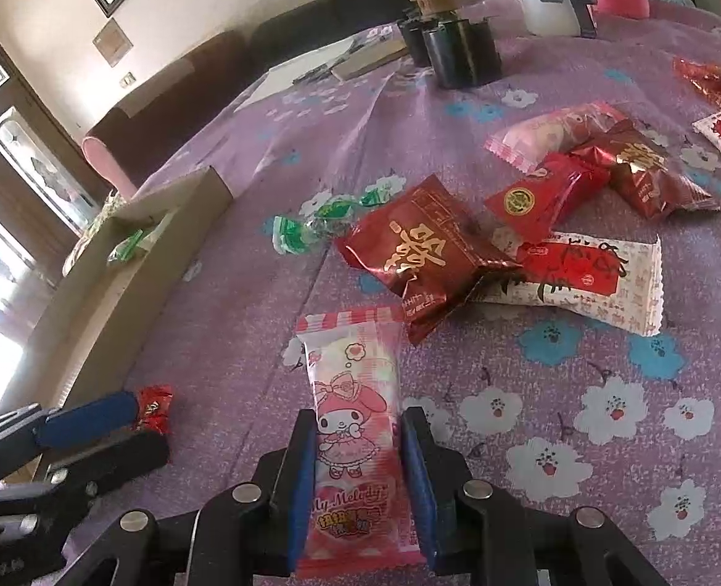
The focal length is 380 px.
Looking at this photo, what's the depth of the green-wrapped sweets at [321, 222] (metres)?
0.200
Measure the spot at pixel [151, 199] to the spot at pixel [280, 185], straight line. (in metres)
0.166
